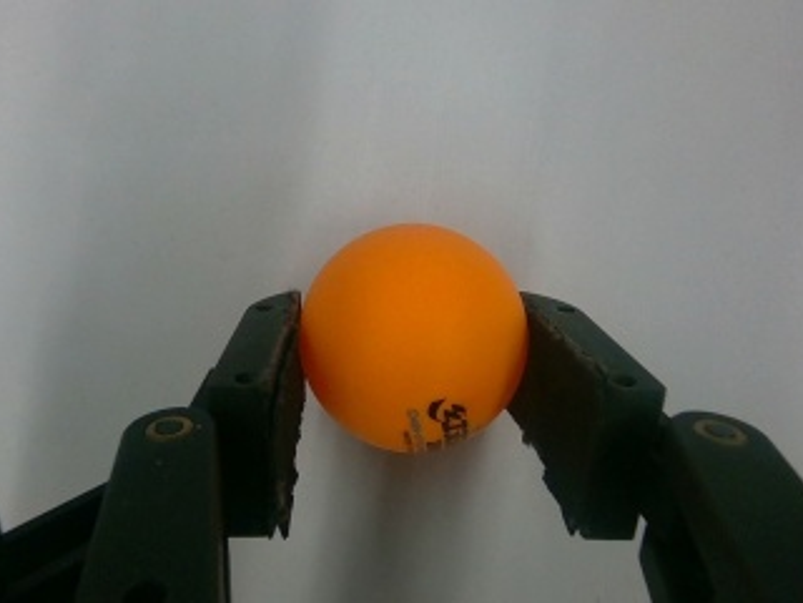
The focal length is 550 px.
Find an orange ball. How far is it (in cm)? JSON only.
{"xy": [415, 322], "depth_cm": 7.3}
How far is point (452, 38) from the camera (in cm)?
12.8
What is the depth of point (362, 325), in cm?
7.5
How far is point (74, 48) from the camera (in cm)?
13.7
